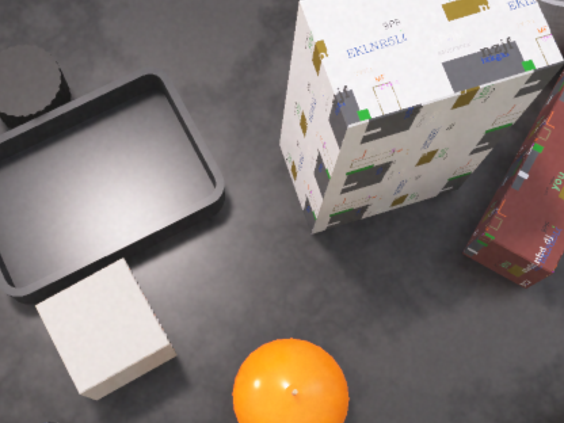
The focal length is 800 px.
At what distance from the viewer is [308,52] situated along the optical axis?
36.3 cm

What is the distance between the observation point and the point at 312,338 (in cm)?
47.8

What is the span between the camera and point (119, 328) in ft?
1.378

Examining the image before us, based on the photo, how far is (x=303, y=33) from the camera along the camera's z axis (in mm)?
362

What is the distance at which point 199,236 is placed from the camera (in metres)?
0.493

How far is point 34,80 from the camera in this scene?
48.3cm

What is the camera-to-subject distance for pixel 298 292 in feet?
1.595

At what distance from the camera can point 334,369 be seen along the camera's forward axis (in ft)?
1.403

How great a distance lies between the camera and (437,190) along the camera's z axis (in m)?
0.494
